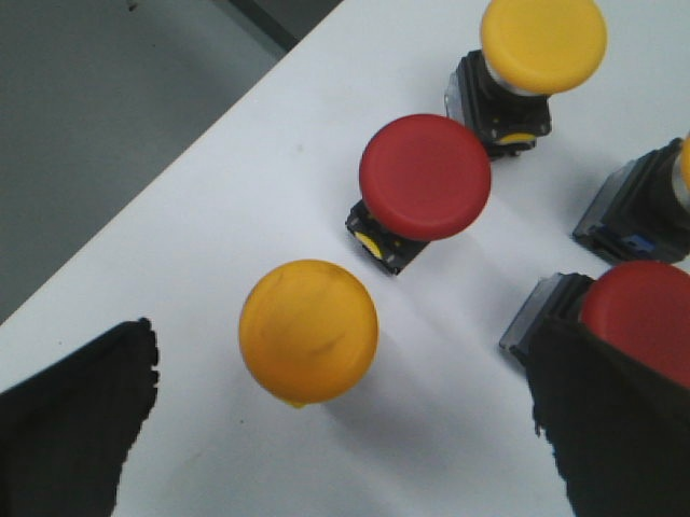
If you trim the photo inward from its left edge, which gets cut off first, the yellow button at pixel x=544, y=45 or the red button at pixel x=425, y=169?
=> the red button
If the wrist camera were aimed at the yellow button at pixel x=544, y=45, which way should it pan to aim at the red button at pixel x=425, y=169, right or left?
=> left
